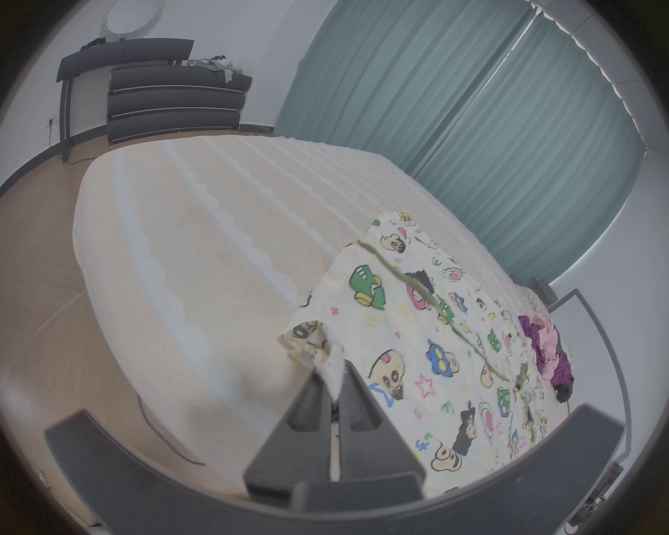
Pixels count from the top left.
Question: Is the point at (398, 322) set back farther from the camera than the point at (270, 358)?
Answer: Yes.

Question: hey which is further back, the point at (262, 124) or the point at (391, 257)
Reply in plain English.
Answer: Of the point at (262, 124) and the point at (391, 257), the camera is farther from the point at (262, 124).

Question: Does the point at (408, 194) sit beyond the 10 inches mark from the camera?
Answer: Yes.

Question: I'd like to know which is nearer the camera: the point at (332, 123) or the point at (461, 332). Reply in plain English.
Answer: Looking at the point at (332, 123) and the point at (461, 332), what sits nearer the lens is the point at (461, 332).

Question: Roughly how far is the point at (461, 332) from the point at (270, 358) in the actual scene? Reply in plain English.
Answer: The point at (461, 332) and the point at (270, 358) sit about 9.9 inches from each other.

Question: How far are the point at (408, 194) and the point at (391, 257) from each other? Reply in plain English.
Answer: From the point at (408, 194) to the point at (391, 257) it is 20.9 inches.

